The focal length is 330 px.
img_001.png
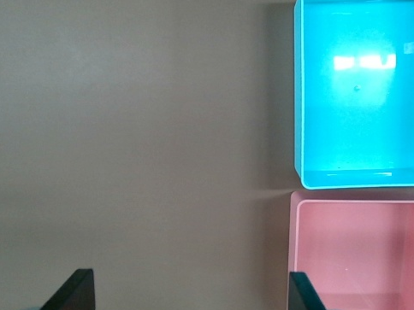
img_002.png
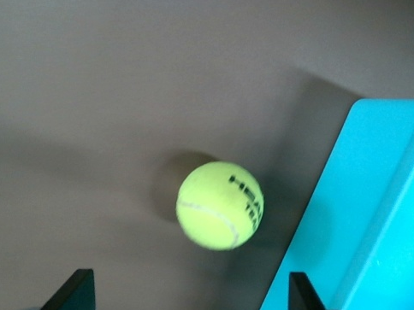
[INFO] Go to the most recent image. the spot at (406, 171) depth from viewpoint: 21.5 cm
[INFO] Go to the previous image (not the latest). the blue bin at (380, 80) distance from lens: 58.4 cm
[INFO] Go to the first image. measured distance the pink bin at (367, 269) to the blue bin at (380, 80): 36.0 cm
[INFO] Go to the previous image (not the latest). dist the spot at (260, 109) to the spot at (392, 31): 26.8 cm
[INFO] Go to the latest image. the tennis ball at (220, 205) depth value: 22.8 cm
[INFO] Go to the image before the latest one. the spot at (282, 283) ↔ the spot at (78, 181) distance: 44.5 cm
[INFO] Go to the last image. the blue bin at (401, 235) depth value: 35.6 cm
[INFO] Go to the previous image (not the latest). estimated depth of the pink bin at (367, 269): 62.9 cm
